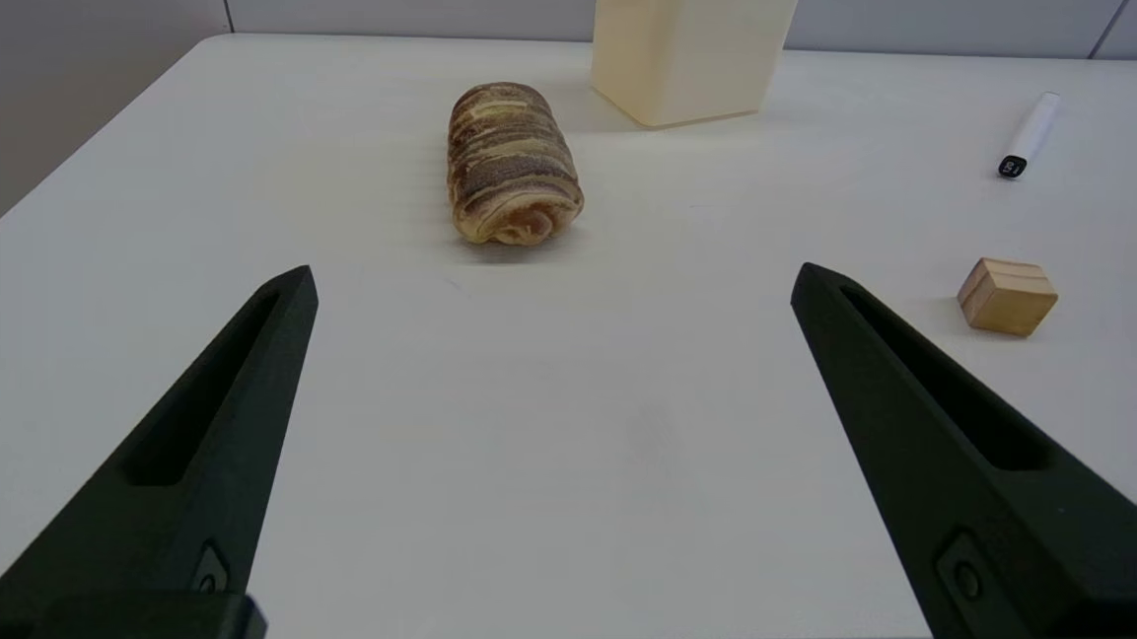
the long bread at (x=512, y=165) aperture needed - 3 inches.
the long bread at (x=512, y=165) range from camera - 13 inches.
